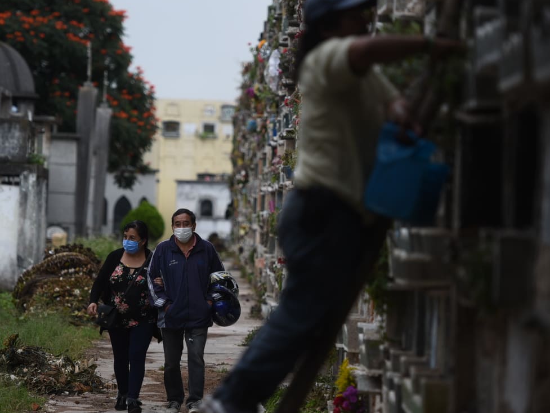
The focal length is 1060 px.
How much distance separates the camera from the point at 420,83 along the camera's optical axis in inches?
180

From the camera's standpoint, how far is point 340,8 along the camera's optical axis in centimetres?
474

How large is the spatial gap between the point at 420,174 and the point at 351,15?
856 mm

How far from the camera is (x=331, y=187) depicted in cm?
452

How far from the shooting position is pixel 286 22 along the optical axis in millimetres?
14095

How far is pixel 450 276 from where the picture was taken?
458 centimetres

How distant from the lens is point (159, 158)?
256 ft

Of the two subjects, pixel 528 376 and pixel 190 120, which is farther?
pixel 190 120

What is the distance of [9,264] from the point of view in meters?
23.5

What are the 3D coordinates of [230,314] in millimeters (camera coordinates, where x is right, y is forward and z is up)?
(-427, 10194, -1037)

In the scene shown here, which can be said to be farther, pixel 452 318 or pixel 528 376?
pixel 452 318

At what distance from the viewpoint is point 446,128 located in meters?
4.61

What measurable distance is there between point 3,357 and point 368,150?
7642 millimetres

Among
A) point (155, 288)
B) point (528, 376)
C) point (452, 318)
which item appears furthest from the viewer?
point (155, 288)

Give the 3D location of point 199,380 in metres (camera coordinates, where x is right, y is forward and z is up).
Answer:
(-0.72, 10.16, -1.66)

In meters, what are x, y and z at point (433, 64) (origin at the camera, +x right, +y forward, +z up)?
(0.66, 4.46, 0.59)

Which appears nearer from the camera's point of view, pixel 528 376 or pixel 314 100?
pixel 528 376

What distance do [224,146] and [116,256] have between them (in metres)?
68.9

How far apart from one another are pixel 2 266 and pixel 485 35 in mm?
20816

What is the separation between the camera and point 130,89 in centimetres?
4161

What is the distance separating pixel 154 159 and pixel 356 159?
74.0 m

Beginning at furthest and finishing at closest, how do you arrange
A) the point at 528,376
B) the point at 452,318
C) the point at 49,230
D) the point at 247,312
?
the point at 49,230 > the point at 247,312 > the point at 452,318 > the point at 528,376

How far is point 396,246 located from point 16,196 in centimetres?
1936
